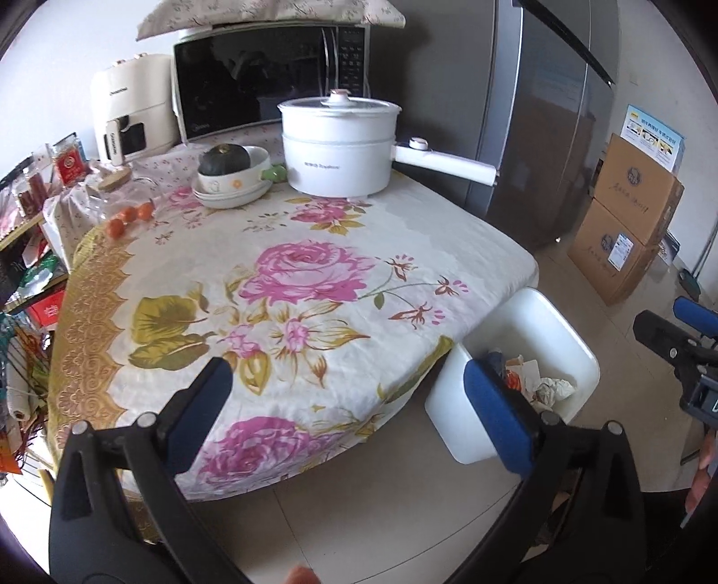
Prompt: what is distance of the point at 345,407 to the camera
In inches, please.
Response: about 9.3 inches

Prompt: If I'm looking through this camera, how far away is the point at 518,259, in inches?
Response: about 15.4 inches

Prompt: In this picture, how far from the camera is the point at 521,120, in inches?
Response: about 16.9 inches

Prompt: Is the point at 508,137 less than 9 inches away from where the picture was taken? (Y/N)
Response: N

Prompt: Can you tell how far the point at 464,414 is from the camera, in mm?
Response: about 362 millimeters

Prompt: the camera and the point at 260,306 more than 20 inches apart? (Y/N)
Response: N

